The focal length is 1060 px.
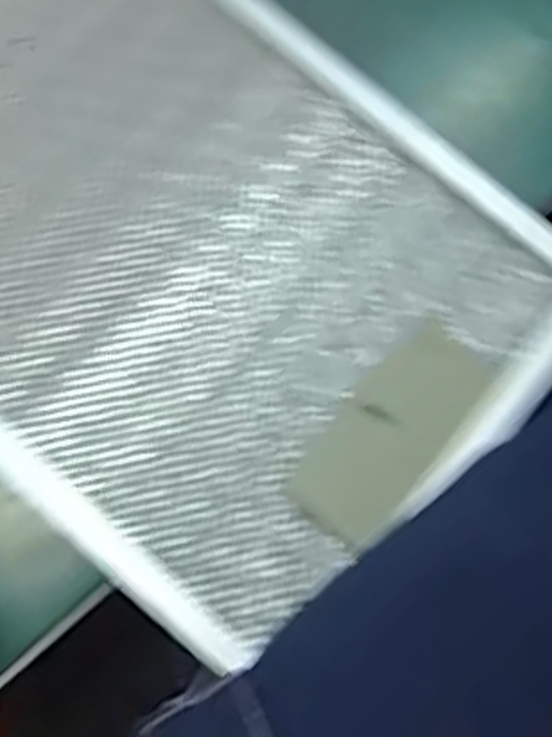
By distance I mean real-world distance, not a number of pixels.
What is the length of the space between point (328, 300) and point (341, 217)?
3.4 centimetres

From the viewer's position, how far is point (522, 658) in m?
0.238

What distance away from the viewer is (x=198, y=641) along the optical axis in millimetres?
368

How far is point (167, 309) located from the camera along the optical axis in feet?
1.329

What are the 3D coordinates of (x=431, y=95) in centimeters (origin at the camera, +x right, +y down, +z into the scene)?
(7.9, -14.0, 53.5)

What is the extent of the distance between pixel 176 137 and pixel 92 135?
0.034m

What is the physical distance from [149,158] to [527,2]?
20.7 cm

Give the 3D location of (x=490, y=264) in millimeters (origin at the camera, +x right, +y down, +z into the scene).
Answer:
(83, -41, 415)

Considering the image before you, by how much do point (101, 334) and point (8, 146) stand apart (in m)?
0.085

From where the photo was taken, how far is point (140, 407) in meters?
0.394

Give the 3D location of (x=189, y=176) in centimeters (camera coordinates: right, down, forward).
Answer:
(-3.5, -7.7, 41.5)

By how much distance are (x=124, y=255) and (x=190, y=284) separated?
2.8cm

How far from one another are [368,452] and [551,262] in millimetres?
104

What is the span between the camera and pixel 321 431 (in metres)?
0.397

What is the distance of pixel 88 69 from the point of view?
41.8 centimetres

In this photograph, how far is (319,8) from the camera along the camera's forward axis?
1.743 feet

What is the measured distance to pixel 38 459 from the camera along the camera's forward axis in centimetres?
37.7

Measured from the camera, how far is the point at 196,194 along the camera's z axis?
415 millimetres
